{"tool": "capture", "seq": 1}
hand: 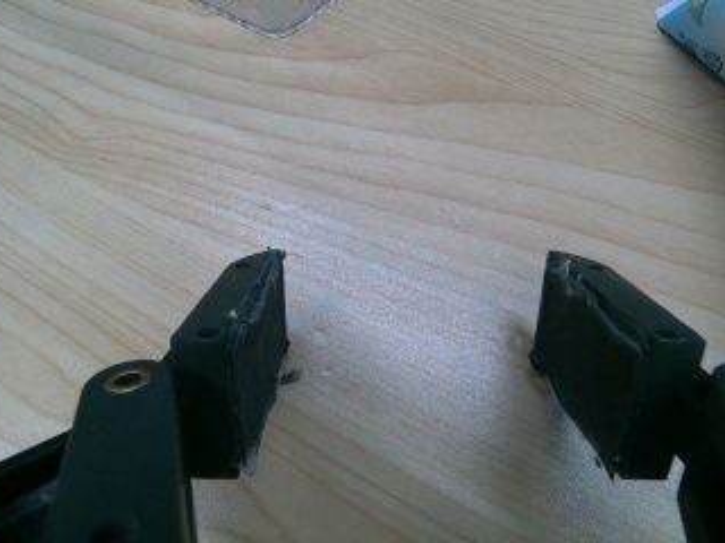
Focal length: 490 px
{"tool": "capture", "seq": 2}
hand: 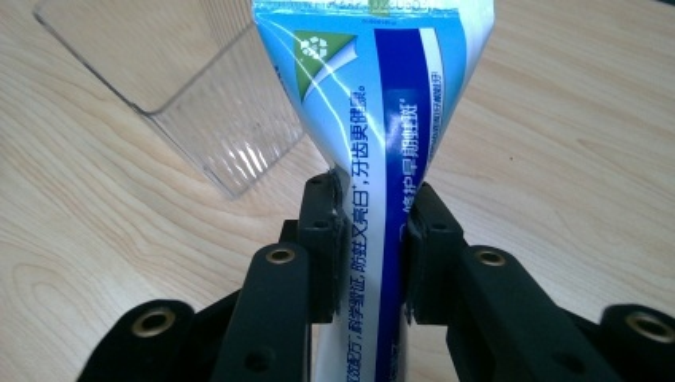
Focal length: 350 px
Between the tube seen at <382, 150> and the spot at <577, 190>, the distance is twenty-two centimetres.
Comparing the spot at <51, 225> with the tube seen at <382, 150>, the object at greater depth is the spot at <51, 225>.
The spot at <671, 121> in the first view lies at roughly fourteen centimetres from the camera.
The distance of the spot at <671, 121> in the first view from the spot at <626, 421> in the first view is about eleven centimetres.
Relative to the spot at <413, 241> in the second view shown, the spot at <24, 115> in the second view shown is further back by twenty centimetres.
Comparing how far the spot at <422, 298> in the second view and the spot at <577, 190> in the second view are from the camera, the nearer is the spot at <422, 298> in the second view.
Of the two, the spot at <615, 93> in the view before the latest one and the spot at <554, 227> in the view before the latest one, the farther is the spot at <615, 93> in the view before the latest one.
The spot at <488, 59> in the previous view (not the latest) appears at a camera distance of fifteen centimetres.
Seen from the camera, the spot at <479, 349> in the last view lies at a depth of six centimetres.
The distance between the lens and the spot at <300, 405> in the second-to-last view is ten centimetres.
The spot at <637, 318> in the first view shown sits seven centimetres from the camera.
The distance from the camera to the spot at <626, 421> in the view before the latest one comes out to seven centimetres.
